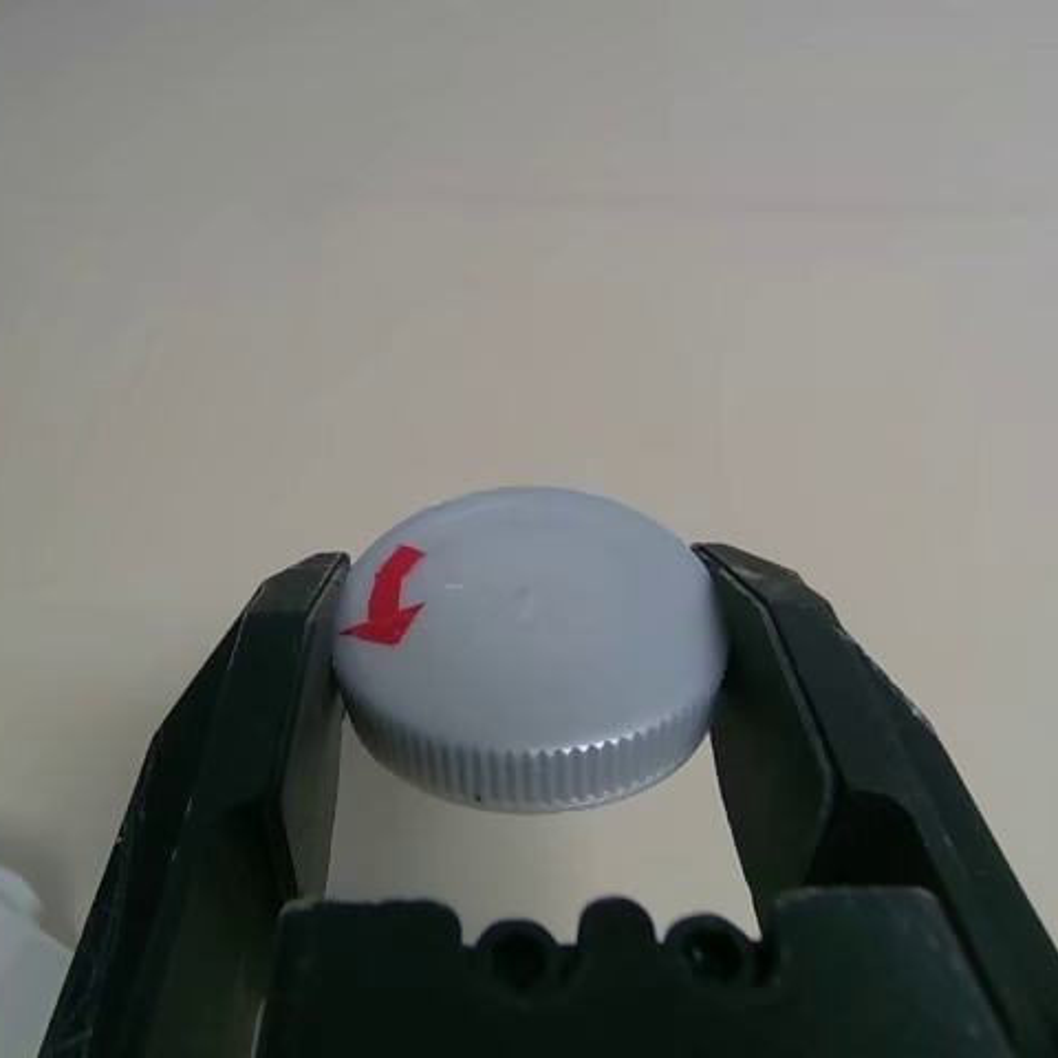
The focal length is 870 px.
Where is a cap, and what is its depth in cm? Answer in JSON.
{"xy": [534, 644], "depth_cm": 10.4}
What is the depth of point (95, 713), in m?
0.250
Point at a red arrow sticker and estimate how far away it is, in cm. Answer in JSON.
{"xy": [386, 616], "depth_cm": 10.9}
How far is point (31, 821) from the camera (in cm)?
22.9
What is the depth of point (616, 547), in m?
0.116
